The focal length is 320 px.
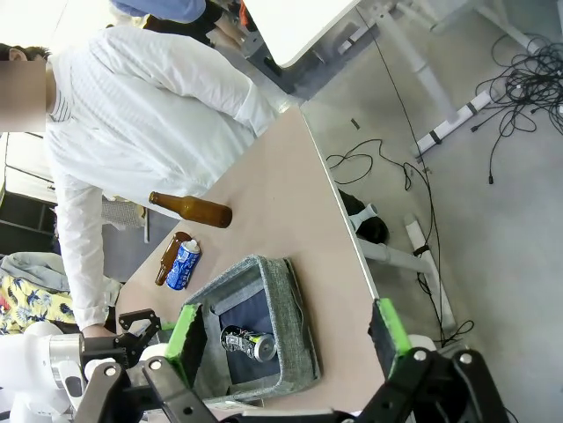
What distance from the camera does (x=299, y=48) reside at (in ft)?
2.254

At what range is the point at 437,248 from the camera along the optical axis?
1201 millimetres

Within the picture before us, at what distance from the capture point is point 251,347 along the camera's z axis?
0.517 meters

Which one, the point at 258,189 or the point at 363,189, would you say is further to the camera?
the point at 363,189

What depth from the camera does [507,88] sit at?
1049 mm

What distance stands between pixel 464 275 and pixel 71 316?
1.691m

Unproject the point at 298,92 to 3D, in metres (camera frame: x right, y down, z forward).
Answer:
(0.114, -0.855, 2.071)

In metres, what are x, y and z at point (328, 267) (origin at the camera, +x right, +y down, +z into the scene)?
(0.075, 0.081, 0.501)

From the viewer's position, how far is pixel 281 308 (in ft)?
1.518

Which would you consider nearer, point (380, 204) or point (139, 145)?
point (139, 145)

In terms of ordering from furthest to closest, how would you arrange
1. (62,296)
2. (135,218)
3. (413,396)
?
(135,218), (62,296), (413,396)

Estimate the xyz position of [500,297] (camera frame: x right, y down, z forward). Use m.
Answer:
(0.816, 0.299, 0.958)

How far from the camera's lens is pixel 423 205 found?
1289 millimetres

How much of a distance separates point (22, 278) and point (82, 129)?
37.98 inches

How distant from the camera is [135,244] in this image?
3.580 m

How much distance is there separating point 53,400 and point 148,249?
3082 millimetres

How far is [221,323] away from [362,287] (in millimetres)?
355

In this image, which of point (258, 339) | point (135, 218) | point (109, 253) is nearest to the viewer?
point (258, 339)

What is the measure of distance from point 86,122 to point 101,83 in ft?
0.345

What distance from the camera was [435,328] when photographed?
43.75 inches

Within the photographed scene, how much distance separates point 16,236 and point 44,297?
4.770 meters

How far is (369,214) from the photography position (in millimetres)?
1363

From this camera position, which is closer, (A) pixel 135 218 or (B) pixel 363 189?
(B) pixel 363 189
